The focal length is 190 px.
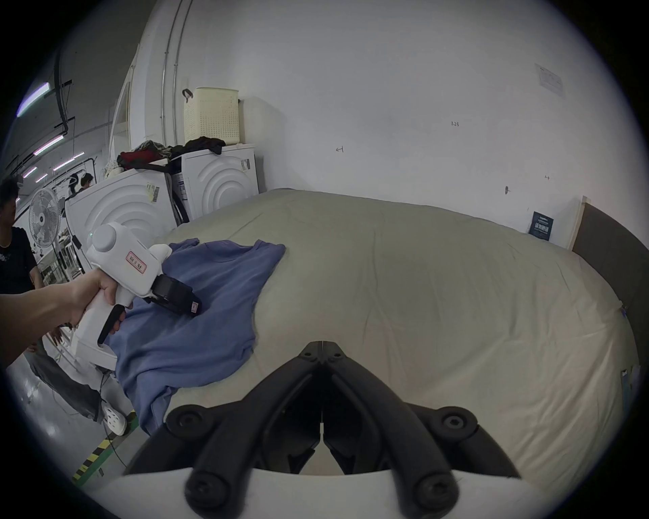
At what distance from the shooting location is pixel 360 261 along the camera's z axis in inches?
16.43

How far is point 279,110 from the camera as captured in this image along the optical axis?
1.030 meters

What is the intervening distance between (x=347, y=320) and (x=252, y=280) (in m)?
0.195

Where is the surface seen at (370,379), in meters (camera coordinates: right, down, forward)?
(0.019, 0.050, 0.068)

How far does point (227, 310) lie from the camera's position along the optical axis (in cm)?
28.9

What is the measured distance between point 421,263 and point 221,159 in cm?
113.8

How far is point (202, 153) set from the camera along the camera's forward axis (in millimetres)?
798

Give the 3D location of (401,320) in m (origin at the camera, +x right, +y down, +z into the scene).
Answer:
(0.118, 0.093, 0.272)

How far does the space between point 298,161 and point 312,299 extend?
1121 mm

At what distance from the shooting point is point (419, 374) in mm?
194

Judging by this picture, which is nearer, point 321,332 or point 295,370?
point 295,370

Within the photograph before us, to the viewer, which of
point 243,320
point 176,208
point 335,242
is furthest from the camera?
point 176,208

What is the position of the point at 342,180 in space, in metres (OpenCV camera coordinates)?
(0.111, -0.482, 1.096)

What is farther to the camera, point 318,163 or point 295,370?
point 318,163

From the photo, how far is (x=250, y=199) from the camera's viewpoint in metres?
0.982

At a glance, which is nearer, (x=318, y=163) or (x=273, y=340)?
(x=273, y=340)

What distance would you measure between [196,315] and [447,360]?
0.393 meters

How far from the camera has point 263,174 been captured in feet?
4.420

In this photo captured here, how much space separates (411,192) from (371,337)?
934 mm

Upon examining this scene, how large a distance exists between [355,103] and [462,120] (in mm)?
579

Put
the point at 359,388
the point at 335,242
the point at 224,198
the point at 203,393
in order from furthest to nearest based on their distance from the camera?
the point at 224,198 > the point at 335,242 > the point at 203,393 > the point at 359,388

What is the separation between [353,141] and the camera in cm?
95.0

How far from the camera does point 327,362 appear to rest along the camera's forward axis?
83mm
